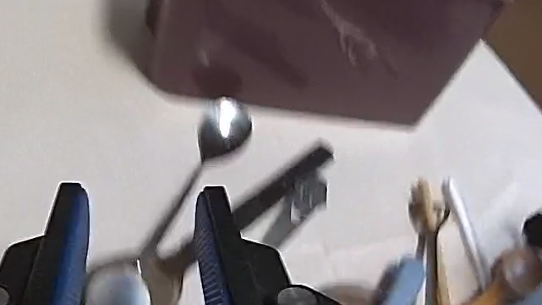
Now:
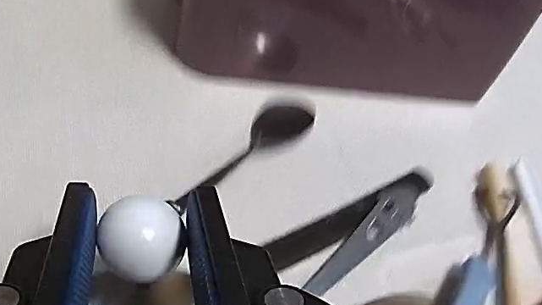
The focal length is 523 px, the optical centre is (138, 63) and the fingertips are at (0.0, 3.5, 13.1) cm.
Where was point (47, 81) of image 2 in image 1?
[36, 96]
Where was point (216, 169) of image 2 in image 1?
[186, 176]
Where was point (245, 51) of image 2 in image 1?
[213, 76]
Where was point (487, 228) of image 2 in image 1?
[421, 234]
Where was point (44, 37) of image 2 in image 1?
[32, 56]
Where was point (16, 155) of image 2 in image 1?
[10, 161]
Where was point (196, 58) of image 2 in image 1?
[168, 81]
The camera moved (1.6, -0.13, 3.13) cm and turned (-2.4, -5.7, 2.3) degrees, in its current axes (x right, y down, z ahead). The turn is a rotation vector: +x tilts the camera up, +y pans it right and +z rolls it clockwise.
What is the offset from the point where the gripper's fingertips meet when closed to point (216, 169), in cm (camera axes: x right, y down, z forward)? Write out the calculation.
Match in image 1: (186, 176)
Lens distortion: small
Without the rotation = (186, 176) rotated by (2.4, 5.7, -2.3) degrees = (243, 152)
Parallax in x = 243 - 216 = 27 px
Pixels from centre = 243 - 138 = 105 px
Depth = (focal length · move right - pixels from centre · move ahead) / parallax = (523 · 1.6 - 105 · 3.13) / 27 = (836.8 - 328.65) / 27 = 508.15 / 27 = 18.8 cm
Right of the camera = (x - centre x) · depth / focal length = (216 - 138) · 18.8 / 523 = 2.8 cm
Down from the camera = (y - centre y) · depth / focal length = (169 - 63) · 18.8 / 523 = 3.8 cm
Offset = (right, down, depth) - fingertips = (2.8, 3.8, 18.8) - (0.0, 3.5, 13.1) = (2.8, 0.3, 5.7) cm
Would closing now pinch that exact spot? no
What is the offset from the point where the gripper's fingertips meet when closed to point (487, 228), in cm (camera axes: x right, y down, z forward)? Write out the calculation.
Match in image 1: (421, 234)
Lens distortion: too large to triangulate
Estimated depth ≈ 18.2 cm
Right of the camera ≈ 15.2 cm
Down from the camera ≈ 7.2 cm
Offset = (right, down, depth) - fingertips = (15.2, 7.2, 18.2) - (0.0, 3.5, 13.1) = (15.2, 3.7, 5.1) cm
Would closing now pinch that exact spot? no
